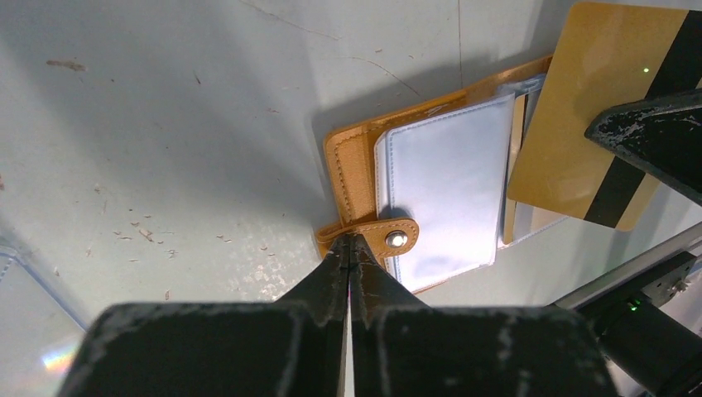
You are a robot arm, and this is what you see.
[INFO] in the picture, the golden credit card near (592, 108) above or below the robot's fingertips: above
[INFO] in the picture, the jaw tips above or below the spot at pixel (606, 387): above
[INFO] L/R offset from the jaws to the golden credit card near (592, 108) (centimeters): right 9.7
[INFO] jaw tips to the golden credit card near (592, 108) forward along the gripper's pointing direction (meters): 0.037
